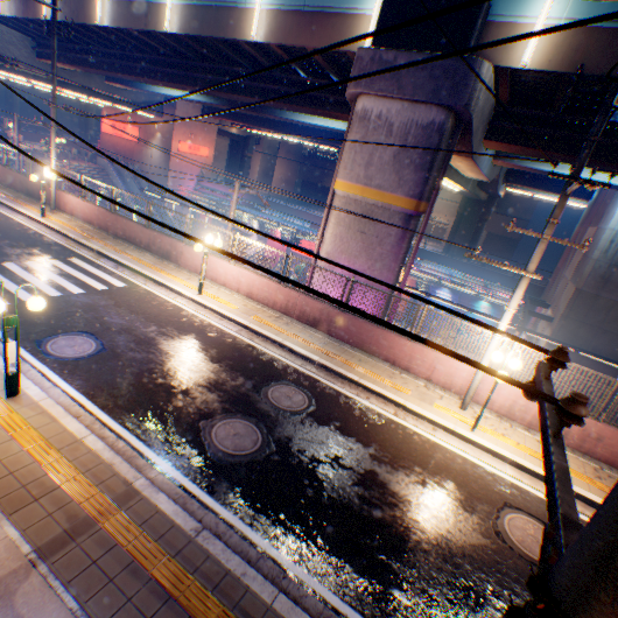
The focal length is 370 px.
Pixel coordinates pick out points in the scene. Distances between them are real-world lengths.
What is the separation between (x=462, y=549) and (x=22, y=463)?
24.4ft

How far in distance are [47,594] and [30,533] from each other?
897mm

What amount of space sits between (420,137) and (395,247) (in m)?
3.58

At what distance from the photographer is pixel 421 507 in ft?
23.9

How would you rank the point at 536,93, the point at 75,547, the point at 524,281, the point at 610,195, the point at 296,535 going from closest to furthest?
the point at 75,547 → the point at 296,535 → the point at 524,281 → the point at 536,93 → the point at 610,195

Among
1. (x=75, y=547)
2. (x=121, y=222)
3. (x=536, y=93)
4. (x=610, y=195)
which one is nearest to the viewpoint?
(x=75, y=547)

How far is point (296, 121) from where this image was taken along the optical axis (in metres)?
24.6

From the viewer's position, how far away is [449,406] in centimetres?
1084

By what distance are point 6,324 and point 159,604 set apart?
509 centimetres

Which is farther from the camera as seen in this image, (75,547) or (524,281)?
(524,281)

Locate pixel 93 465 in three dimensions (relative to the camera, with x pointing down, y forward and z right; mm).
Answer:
(2560, 5951, -3518)

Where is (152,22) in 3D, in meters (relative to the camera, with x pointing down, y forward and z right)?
(-13.36, 17.26, -7.35)

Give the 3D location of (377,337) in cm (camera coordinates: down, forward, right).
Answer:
(95, 1240, 223)

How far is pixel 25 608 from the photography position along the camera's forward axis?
405cm

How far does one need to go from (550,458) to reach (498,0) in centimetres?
1408

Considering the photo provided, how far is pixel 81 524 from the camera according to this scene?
5054mm

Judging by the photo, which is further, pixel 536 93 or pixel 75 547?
pixel 536 93

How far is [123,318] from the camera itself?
11076 mm

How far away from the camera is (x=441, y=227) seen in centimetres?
5400

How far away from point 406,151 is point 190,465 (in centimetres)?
1119

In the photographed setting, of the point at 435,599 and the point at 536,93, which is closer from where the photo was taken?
the point at 435,599

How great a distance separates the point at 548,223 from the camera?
29.7 ft

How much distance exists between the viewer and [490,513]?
762cm
